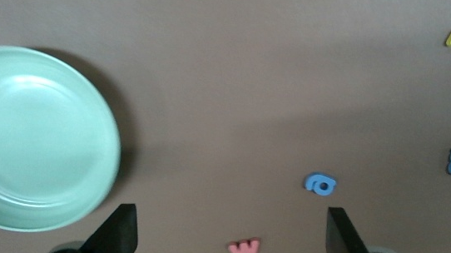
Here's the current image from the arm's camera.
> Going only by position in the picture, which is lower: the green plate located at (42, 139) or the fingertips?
The fingertips.
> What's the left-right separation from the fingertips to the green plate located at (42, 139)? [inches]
Left 8.7 inches.
